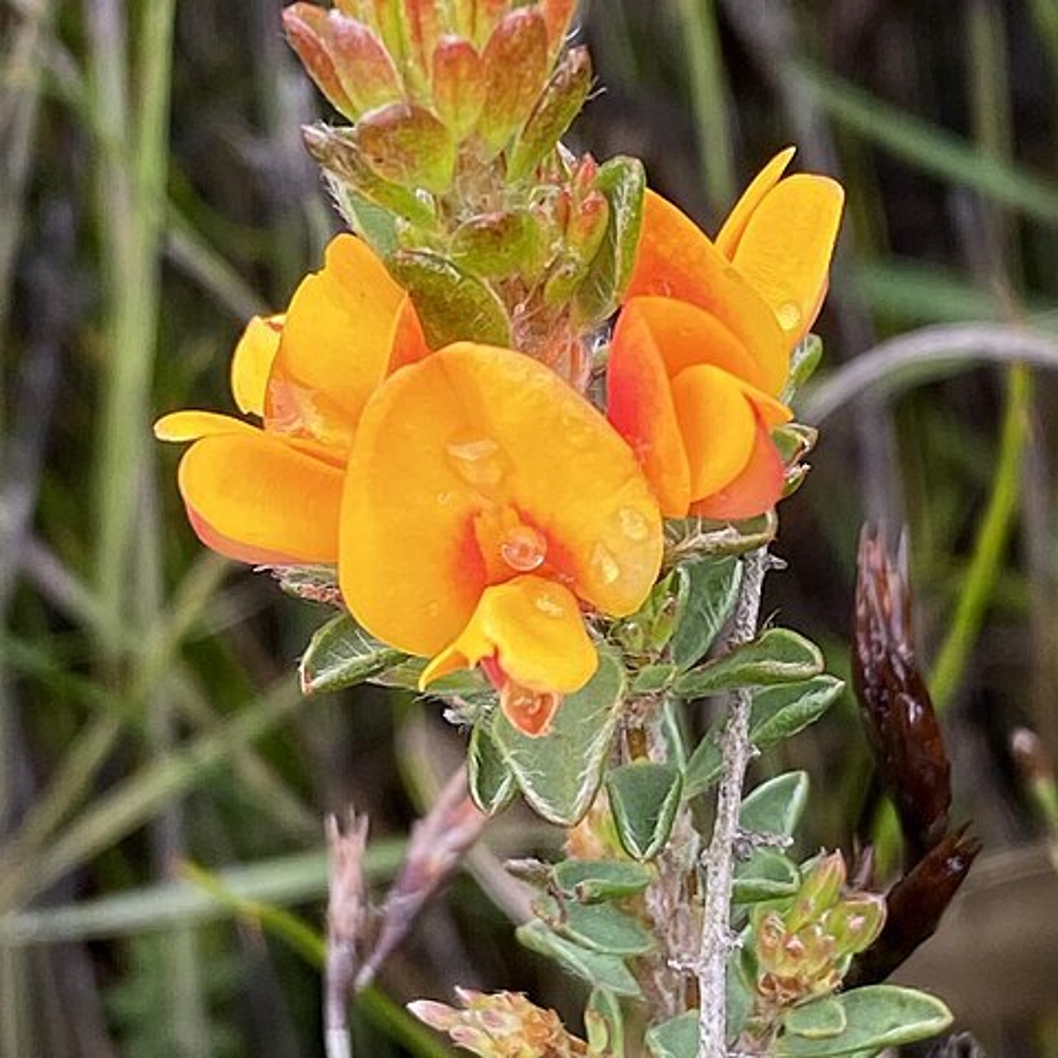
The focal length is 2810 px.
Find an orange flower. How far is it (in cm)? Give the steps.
Location: (494, 523)
Edges: (433, 355), (547, 726)
Apparent span = √((547 − 433)² + (726 − 355)²) = 388 px
Physical span ≈ 1.4 cm
Distance = focal length × physical span / apparent span = 2810 × 1.4 / 388 = 10.1 cm
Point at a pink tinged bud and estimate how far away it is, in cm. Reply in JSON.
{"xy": [512, 76], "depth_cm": 10.0}
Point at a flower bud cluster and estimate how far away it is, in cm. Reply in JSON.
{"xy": [812, 935], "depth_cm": 11.3}
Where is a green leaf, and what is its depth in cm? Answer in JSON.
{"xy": [567, 748], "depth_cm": 10.3}
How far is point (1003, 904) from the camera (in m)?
0.168
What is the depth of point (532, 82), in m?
0.101
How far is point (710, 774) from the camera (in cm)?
11.4
